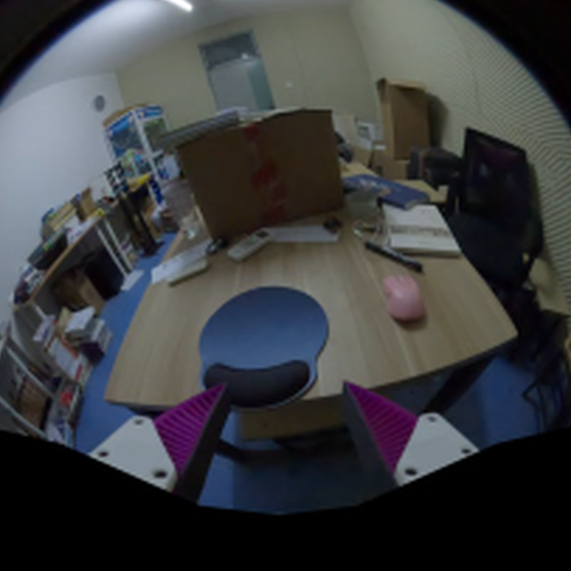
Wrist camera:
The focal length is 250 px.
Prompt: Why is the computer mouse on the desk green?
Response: The mouse isn't green; it's pink.

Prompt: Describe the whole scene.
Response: A wooden desk stands in a cluttered room with a blue floor and pale walls. It holds various items, and more boxes and papers are stacked around the room. A black chair is on the right, and two gripper fingers reach in from the bottom.

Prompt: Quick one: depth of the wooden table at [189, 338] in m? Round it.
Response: Approximately 0.4 m.

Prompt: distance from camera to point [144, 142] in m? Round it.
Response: Approximately 2.5 m.

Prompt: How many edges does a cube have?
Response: A cube has 12 edges.

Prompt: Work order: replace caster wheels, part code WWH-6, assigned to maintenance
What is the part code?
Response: WWH-6

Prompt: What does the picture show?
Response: A gripper with two purple-ridged fingers faces a cluttered wooden desk in a room with shelves and boxes.

